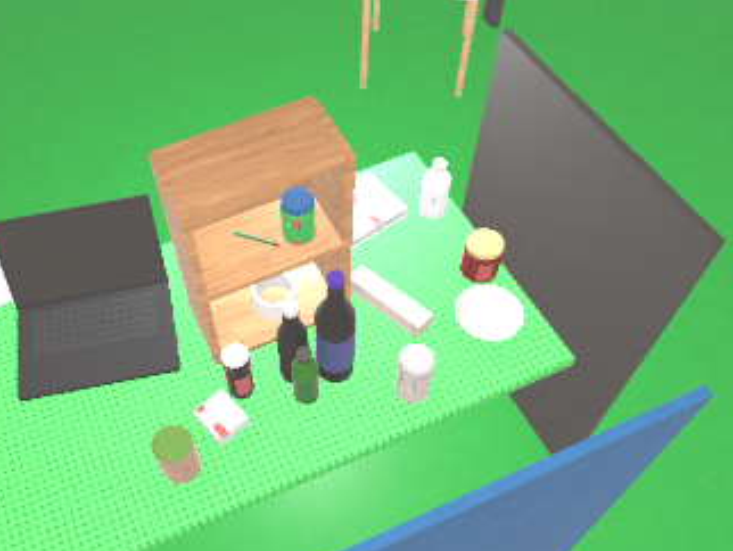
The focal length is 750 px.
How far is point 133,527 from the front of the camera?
1294 mm

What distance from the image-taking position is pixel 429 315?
154.4cm

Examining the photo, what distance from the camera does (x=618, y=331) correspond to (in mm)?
1736

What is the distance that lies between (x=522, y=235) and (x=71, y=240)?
3.564 feet

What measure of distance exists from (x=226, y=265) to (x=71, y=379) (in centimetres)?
41.8

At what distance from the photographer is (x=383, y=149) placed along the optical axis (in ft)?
9.710

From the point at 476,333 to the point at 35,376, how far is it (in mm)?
901

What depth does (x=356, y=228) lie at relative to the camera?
1.693m

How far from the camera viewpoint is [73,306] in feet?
5.106

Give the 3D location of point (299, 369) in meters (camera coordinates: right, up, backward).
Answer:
(-0.122, -0.172, -1.365)

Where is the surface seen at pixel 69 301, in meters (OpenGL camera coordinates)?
(-0.640, -0.054, -1.564)

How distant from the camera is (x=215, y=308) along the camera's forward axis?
5.130 ft

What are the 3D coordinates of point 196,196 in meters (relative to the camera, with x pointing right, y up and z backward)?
(-0.264, 0.123, -1.164)

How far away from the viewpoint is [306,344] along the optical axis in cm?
139.5

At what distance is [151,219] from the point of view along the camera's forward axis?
153.2cm
